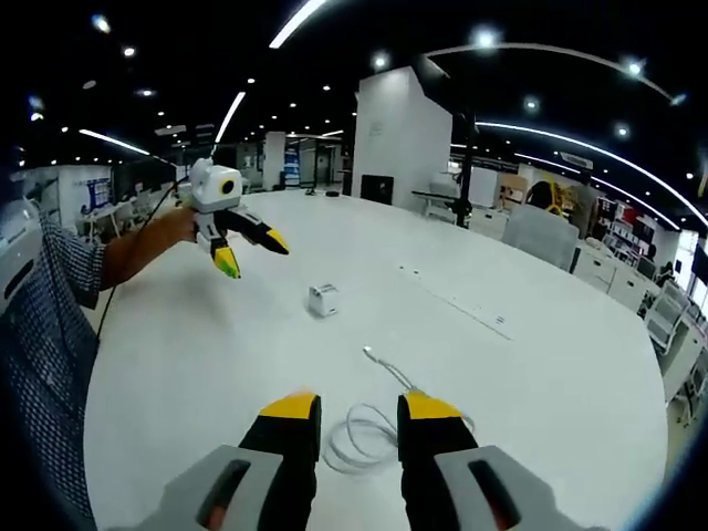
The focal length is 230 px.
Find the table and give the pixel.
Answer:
(553, 365)

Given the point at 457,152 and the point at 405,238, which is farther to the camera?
the point at 457,152

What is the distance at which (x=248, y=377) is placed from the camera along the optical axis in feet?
0.714

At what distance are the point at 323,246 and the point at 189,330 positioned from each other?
39.9 centimetres

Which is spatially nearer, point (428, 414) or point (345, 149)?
point (428, 414)

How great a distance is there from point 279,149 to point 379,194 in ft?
15.082

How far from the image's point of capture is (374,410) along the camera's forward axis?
19.9 centimetres

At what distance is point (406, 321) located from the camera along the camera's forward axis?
333 mm

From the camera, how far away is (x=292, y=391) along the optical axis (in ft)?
0.698

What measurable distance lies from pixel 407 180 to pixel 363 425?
2.910 meters

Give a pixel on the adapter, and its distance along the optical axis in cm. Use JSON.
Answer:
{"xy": [323, 299], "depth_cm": 31.7}

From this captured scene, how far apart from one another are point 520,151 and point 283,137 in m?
6.509

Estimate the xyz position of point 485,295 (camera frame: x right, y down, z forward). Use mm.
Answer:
(255, 34, 416)

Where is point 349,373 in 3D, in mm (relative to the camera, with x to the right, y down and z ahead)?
(-9, 104, 241)

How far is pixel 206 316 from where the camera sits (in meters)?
0.299

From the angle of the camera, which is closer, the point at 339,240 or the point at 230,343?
the point at 230,343

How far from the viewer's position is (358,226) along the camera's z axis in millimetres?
803

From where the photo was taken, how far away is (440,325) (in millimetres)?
327

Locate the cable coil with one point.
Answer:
(371,426)

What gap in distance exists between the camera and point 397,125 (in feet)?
8.048
